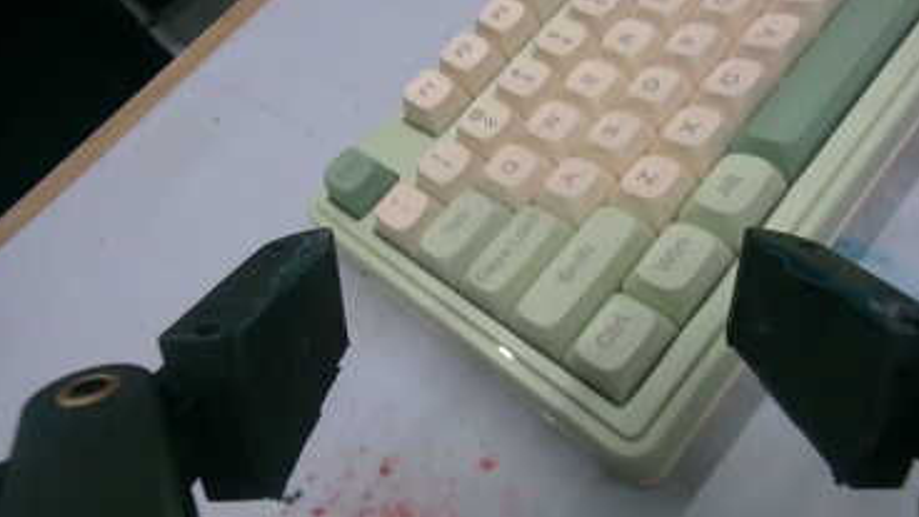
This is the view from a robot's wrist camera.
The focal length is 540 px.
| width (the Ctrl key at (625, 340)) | 1.7cm |
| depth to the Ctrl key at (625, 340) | 12.1cm |
